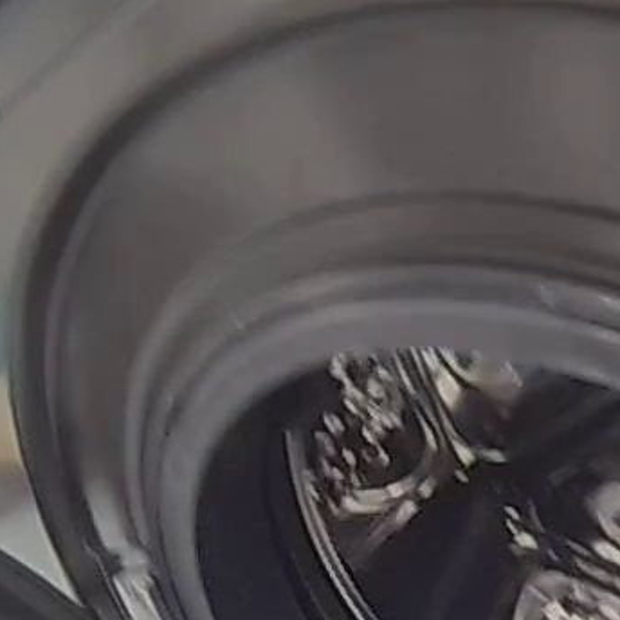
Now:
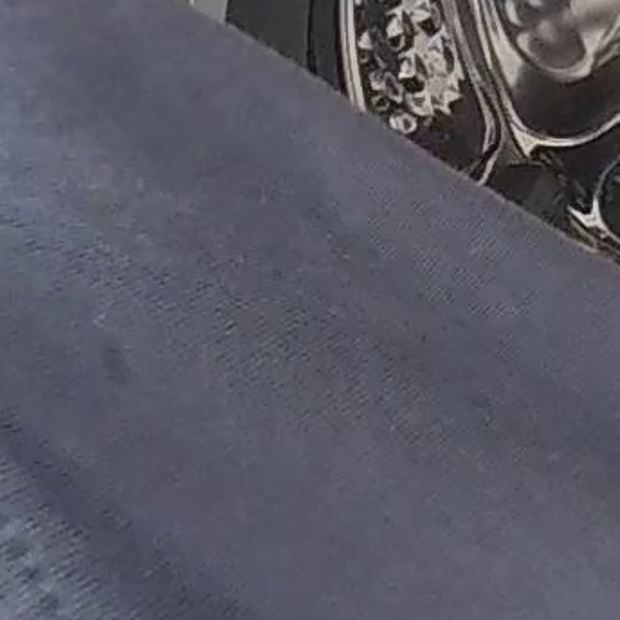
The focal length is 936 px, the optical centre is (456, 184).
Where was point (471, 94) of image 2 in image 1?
[409, 415]
